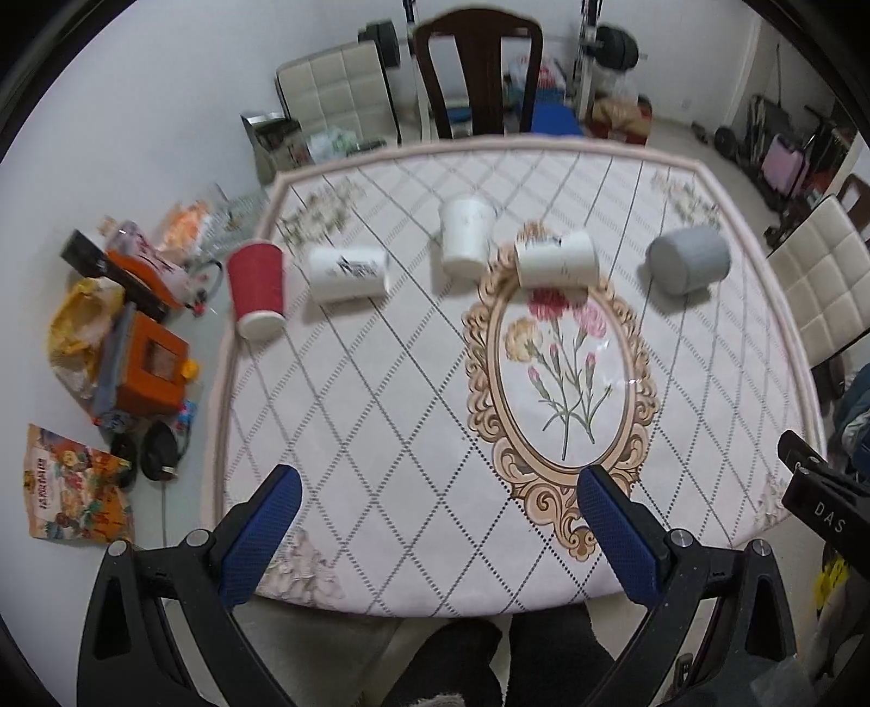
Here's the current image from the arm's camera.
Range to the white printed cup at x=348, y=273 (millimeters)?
Depth: 359 millimeters.
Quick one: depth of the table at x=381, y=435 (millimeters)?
Close to 345 millimeters.
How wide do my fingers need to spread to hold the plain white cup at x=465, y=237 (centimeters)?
Somewhere near 5.9 centimeters.
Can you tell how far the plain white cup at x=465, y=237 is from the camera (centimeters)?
Looks like 35.6 centimeters.
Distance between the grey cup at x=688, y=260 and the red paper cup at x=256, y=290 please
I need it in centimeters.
Best guess: 52.7 centimeters.
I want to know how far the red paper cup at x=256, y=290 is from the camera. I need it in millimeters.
About 363 millimeters from the camera.
